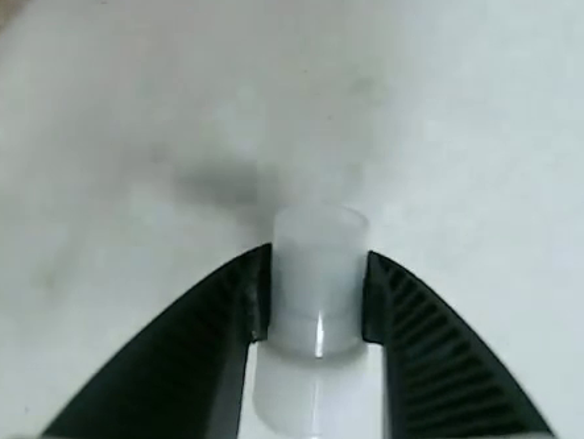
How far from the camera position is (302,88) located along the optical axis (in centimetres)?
13.2

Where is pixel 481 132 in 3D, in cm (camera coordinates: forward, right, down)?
(13.9, 4.5, -2.1)

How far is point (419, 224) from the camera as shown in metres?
0.145

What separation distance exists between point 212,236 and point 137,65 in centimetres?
4.2

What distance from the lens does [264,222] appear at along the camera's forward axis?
0.144 m

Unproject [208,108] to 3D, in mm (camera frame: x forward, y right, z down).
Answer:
(133, -18, -25)

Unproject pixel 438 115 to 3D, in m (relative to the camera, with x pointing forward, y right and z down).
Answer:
(0.136, 0.034, -0.024)

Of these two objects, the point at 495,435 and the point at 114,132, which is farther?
the point at 114,132

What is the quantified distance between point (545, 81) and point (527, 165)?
2.1 cm

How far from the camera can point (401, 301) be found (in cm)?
11.8

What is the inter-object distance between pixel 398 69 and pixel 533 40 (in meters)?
0.032

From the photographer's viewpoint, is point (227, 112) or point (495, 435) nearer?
point (495, 435)

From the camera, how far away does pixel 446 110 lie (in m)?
0.136

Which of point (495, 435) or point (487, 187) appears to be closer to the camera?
point (495, 435)

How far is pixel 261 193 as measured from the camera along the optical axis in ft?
0.465

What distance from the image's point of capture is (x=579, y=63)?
13.6 cm

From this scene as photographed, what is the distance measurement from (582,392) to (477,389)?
95 millimetres

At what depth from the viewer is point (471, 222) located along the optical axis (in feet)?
0.479

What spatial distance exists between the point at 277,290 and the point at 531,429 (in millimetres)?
60

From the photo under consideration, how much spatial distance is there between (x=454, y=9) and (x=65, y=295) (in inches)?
4.42

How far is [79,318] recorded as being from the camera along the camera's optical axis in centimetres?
15.0
